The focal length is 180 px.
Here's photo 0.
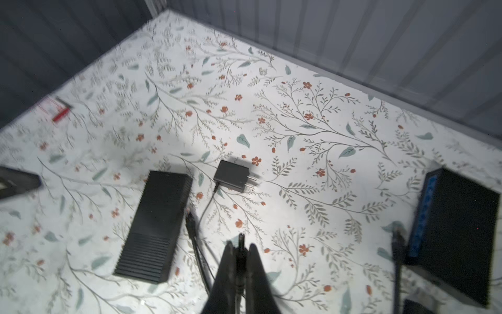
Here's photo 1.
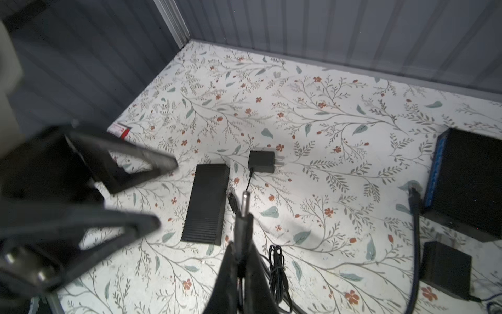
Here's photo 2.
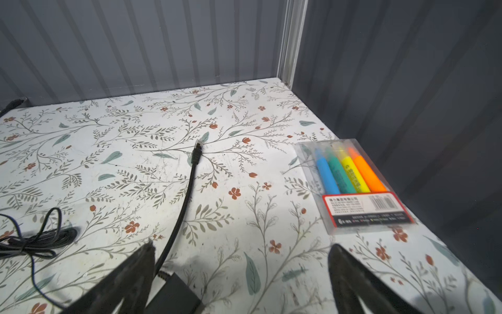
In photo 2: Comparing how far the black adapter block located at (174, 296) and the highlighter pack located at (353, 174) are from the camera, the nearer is the black adapter block.
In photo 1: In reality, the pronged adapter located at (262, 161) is 5.1 centimetres wide.
